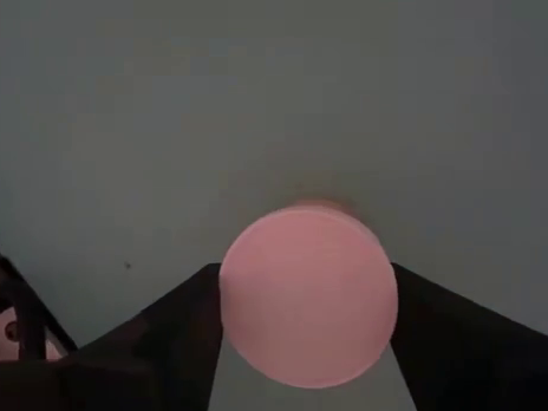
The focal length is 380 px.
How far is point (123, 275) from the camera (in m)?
0.175
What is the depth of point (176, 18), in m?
0.158
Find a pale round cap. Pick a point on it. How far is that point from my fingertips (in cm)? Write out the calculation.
Where the fingertips would meet: pixel (304, 283), depth ~ 11.0 cm
Pale round cap: pixel (308, 294), depth ~ 9.5 cm
Ahead = object depth - fingertip depth = 9.5 - 11.0 = -1.5 cm
Right of the fingertips ~ 0.0 cm
Down from the fingertips ~ 0.0 cm
Total distance = sqrt(ahead**2 + right**2 + down**2) = sqrt((-1.5)**2 + 0.0**2 + 0.0**2) = 1.5 cm
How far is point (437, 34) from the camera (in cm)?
14.8
